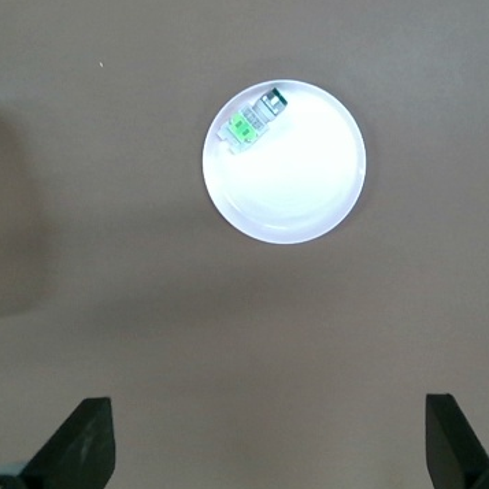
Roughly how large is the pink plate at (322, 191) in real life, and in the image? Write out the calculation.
True span ≈ 18.6 cm
Edge pixels: (284, 80), (284, 244)
Span in pixels = 244 - 80 = 164 px
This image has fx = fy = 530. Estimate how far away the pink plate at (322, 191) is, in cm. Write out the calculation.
Distance from the camera = focal length * true span / span in pixels = 530 * 18.6 / 164 = 60.1 cm
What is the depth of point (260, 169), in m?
0.62
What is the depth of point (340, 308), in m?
0.64
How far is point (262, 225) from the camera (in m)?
0.62
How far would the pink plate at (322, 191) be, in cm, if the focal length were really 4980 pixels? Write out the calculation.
Distance from the camera = focal length * true span / span in pixels = 4980 * 18.6 / 164 = 564.8 cm
